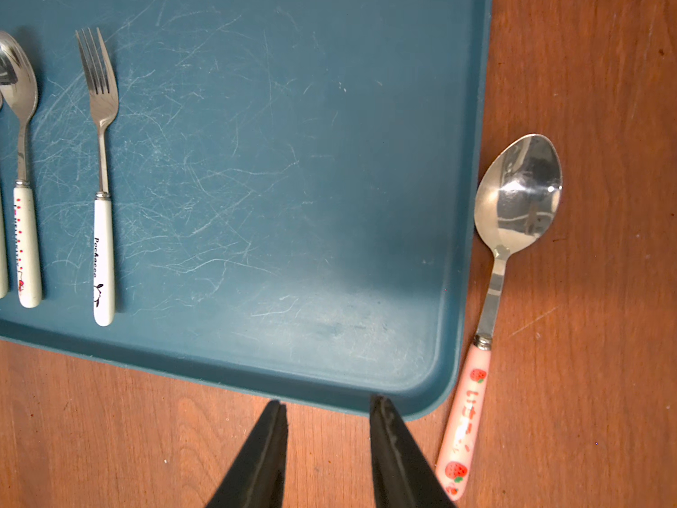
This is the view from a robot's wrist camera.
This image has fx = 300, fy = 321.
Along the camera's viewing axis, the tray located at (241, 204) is 18 cm out.
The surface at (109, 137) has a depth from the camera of 20 cm.
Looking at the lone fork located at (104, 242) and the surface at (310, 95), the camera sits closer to the surface at (310, 95).
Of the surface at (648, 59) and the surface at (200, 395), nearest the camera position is the surface at (648, 59).
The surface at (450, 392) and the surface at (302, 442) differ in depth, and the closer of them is the surface at (450, 392).
